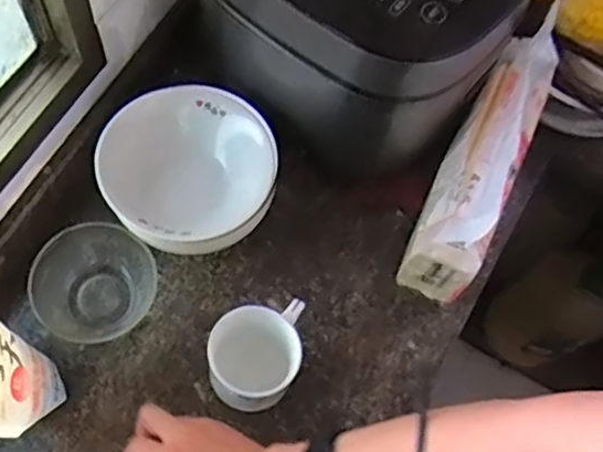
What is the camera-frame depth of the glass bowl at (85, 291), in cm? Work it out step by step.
Edge pixels: (27, 283), (158, 283)
Real span across the view ≈ 13.1 cm
Span in the image = 158 - 27 = 131 px
Focal length ≈ 670 px
Depth = focal length · real span / span in the image = 670 · 13.1 / 131 = 67.0 cm
